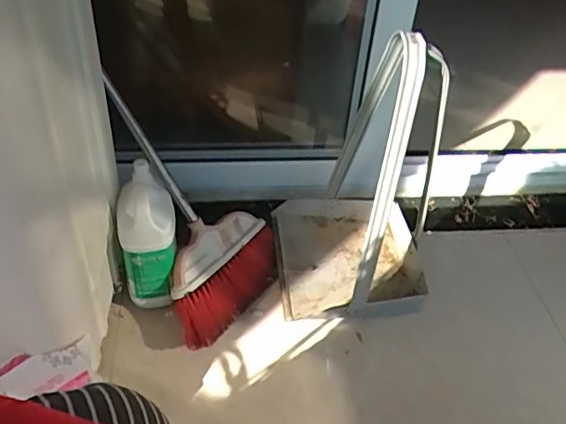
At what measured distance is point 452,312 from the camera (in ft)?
3.321

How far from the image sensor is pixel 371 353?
0.990 m

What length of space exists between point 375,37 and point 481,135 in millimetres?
619

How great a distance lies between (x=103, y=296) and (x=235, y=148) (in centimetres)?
47.4

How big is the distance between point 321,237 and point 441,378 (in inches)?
14.51

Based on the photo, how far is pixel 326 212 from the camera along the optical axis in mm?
1212

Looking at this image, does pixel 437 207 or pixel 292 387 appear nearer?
pixel 292 387

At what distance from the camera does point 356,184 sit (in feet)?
3.833

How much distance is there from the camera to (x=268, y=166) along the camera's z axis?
1.228 metres

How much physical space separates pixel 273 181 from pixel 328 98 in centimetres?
22.1

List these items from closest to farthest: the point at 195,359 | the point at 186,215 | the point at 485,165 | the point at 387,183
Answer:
the point at 387,183
the point at 195,359
the point at 186,215
the point at 485,165

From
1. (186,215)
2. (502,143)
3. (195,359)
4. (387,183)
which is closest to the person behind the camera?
(387,183)

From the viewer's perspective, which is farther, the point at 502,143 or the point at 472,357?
the point at 502,143

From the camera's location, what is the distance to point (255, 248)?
1075mm

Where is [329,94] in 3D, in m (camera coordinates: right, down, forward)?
(0.102, -0.259, 1.230)

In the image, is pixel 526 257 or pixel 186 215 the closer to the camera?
pixel 186 215

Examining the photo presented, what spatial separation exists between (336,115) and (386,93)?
12.56 inches

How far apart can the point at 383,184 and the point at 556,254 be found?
579 millimetres

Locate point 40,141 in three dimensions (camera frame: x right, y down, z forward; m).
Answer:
(-0.318, -0.093, 0.730)

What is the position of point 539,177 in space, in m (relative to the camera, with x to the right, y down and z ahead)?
(0.628, -0.085, 1.360)

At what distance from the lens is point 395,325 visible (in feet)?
3.279

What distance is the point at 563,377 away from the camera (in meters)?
0.958

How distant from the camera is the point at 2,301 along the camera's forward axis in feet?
2.240
